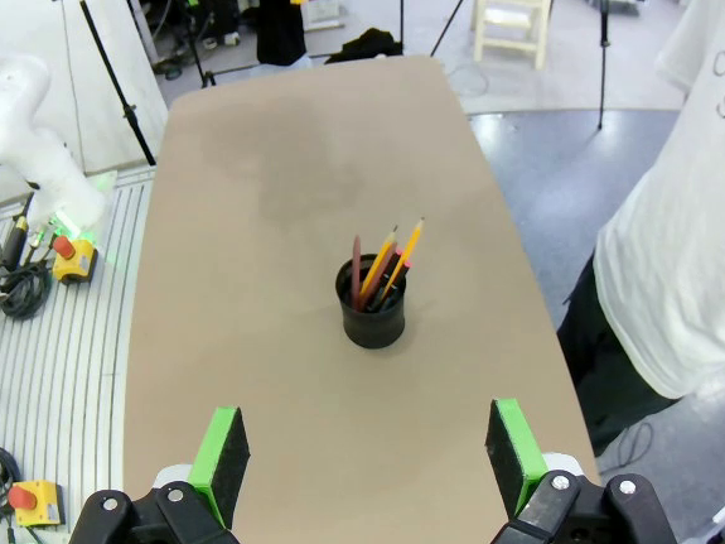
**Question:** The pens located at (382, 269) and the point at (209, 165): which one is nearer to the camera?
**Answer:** the pens located at (382, 269)

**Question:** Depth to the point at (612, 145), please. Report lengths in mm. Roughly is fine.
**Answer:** 2128 mm

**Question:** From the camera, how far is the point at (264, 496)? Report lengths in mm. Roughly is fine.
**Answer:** 490 mm

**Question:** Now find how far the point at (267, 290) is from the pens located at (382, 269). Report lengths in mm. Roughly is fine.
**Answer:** 194 mm

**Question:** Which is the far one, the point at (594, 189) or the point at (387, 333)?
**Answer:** the point at (594, 189)

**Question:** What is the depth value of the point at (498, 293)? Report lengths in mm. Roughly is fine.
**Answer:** 622 mm

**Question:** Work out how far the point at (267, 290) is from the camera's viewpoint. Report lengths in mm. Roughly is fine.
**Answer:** 646 mm

